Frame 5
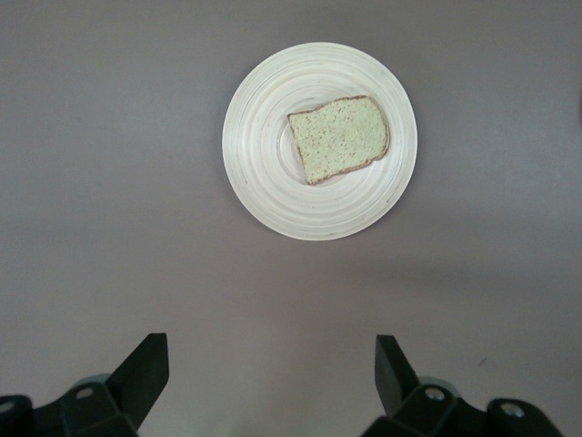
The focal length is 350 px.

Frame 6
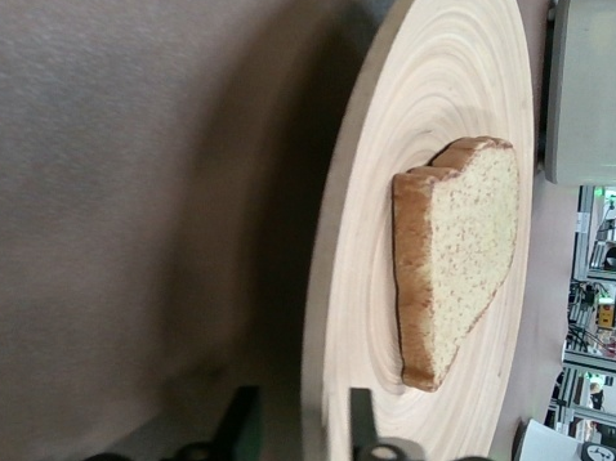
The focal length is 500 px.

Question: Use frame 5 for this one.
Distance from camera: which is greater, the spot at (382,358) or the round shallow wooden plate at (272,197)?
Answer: The round shallow wooden plate at (272,197) is the farther one.

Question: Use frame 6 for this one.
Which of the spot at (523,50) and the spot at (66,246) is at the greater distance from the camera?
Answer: The spot at (523,50), by depth.

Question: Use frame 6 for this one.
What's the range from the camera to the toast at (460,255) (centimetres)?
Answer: About 26.3 cm.

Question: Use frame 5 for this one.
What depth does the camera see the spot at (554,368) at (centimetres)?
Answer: I'd estimate 61.9 cm.

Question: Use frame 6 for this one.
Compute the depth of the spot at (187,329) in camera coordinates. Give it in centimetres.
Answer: Approximately 15.0 cm.

